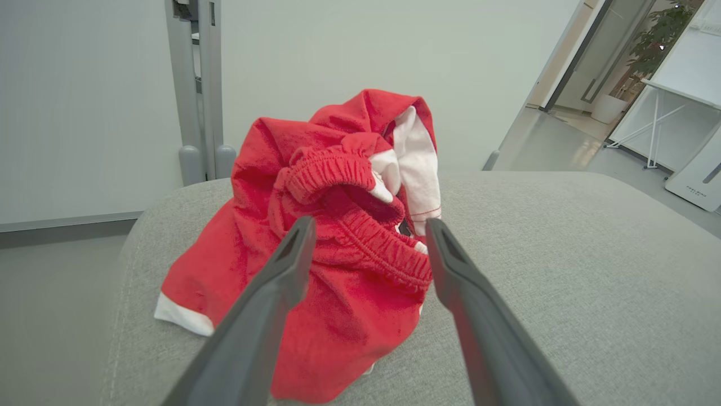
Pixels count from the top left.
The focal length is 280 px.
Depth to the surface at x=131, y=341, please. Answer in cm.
It's roughly 18.4 cm from the lens.
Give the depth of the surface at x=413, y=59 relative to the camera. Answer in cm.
Somewhere near 66.2 cm.
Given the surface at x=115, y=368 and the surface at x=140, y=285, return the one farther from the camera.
The surface at x=140, y=285 is further.
